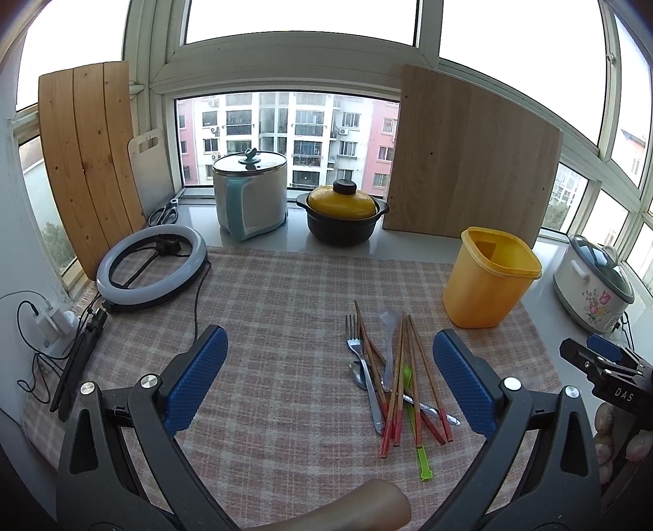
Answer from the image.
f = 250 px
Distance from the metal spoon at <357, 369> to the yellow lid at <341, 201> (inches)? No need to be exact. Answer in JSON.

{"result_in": 13}

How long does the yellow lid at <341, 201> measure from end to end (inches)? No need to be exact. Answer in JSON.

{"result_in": 6}

